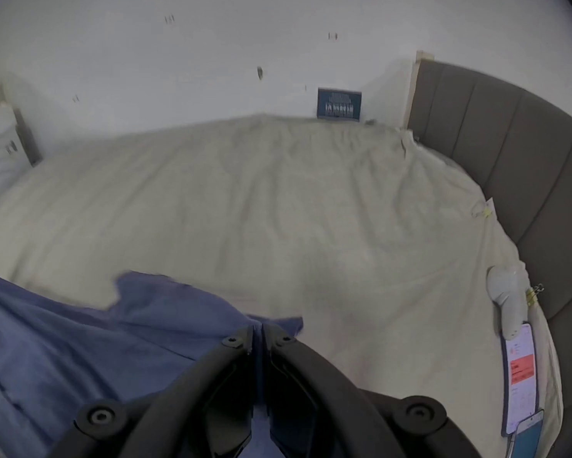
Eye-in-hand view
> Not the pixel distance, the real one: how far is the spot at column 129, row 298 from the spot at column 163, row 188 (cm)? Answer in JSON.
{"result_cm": 26.7}
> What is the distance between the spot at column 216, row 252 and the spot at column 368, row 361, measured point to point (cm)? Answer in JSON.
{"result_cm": 23.7}
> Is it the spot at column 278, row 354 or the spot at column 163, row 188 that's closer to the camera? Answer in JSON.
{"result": "spot at column 278, row 354"}
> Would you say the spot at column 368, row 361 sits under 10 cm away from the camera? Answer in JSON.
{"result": false}
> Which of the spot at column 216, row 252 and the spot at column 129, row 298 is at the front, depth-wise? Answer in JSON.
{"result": "spot at column 129, row 298"}
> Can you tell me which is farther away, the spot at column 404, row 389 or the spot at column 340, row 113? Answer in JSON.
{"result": "spot at column 340, row 113"}
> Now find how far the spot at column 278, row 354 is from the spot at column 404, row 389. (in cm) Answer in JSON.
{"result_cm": 20.4}
